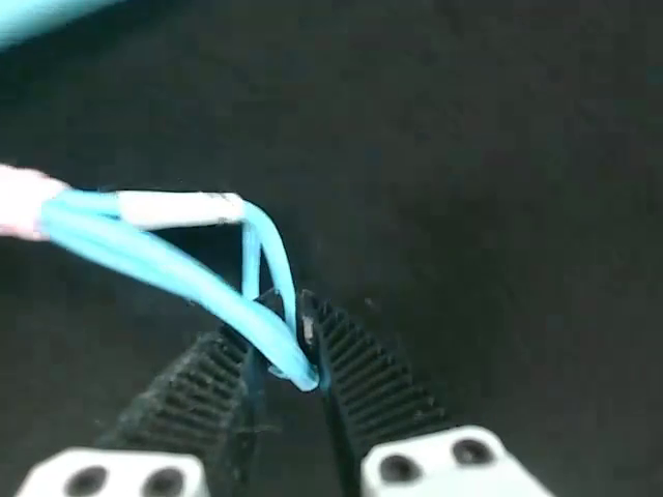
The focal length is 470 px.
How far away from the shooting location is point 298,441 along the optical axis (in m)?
0.173

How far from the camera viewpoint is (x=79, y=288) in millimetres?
145

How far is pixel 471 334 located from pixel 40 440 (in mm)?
156

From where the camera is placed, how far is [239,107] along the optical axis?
0.150 metres

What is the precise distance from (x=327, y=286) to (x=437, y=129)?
0.227ft

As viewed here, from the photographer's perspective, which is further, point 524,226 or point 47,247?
point 524,226

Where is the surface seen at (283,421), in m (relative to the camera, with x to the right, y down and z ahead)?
(-0.015, 0.065, 0.170)

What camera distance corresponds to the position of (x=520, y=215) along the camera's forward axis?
0.614 feet

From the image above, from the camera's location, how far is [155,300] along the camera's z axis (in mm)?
152

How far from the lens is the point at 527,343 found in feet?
0.649

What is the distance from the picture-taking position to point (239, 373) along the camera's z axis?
0.102 meters

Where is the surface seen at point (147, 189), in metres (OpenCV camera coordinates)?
(-0.055, -0.016, 0.146)

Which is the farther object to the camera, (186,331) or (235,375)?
(186,331)

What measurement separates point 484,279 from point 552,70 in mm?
84

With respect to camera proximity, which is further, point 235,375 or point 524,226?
point 524,226

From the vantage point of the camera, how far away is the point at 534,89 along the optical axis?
0.180 m

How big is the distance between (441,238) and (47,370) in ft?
0.461
